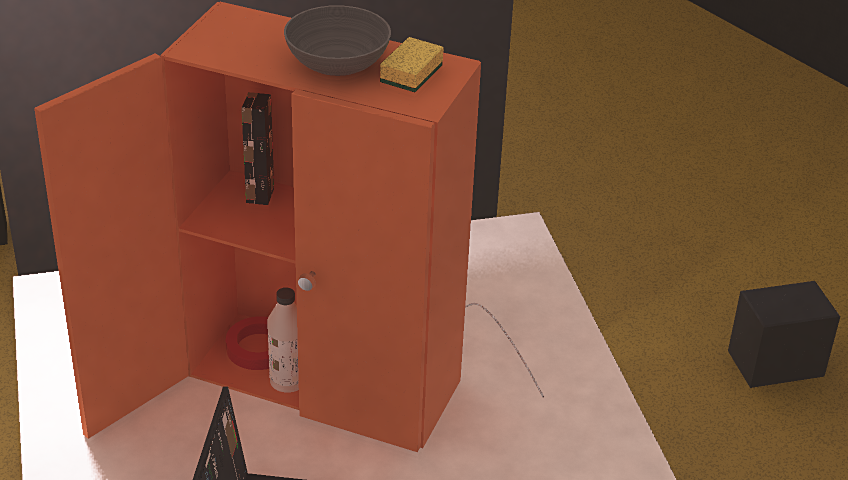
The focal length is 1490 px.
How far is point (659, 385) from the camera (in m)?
3.76
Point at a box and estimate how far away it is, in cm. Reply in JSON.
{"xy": [258, 148], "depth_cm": 235.0}
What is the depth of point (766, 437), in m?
3.63
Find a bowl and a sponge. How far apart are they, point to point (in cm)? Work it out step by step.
Bowl: pixel (337, 39), depth ≈ 220.1 cm
Sponge: pixel (411, 64), depth ≈ 211.2 cm
Offset in the image plane ≈ 12.0 cm
Depth offset = 220.1 - 211.2 = 8.9 cm
Straight-line distance = sqrt(offset in the image plane^2 + depth offset^2) = sqrt(12.0^2 + 8.9^2) = 14.9 cm
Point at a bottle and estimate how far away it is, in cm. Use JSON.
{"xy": [283, 342], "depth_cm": 245.5}
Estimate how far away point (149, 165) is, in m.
2.25
